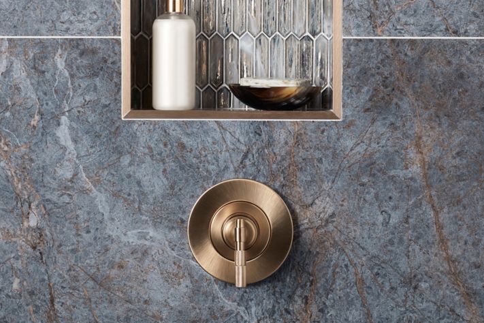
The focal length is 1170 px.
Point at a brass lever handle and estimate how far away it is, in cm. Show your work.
Pixel: (241, 253)
Edge pixels: (241, 217), (241, 287)
Span in the image = 287 - 217 = 70 px
Actual span ≈ 10.5 cm
Distance from the camera = focal length · actual span / span in the image = 1170 · 10.5 / 70 = 175.5 cm
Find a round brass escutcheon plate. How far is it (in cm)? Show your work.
Pixel: (222, 229)
Edge pixels: (187, 227), (293, 232)
Span in the image = √((293 - 187)² + (232 - 227)²) = 106 px
Actual span ≈ 16.3 cm
Distance from the camera = focal length · actual span / span in the image = 1170 · 16.3 / 106 = 179.9 cm
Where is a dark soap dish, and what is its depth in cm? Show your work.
Pixel: (275, 96)
Edge pixels: (232, 93), (318, 94)
Span in the image = √((318 - 232)² + (94 - 93)²) = 86 px
Actual span ≈ 13.3 cm
Distance from the camera = focal length · actual span / span in the image = 1170 · 13.3 / 86 = 180.9 cm
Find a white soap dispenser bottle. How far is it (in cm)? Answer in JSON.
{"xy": [174, 57], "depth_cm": 180.3}
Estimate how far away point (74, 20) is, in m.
1.811
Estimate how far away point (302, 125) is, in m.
1.809
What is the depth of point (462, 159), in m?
1.804
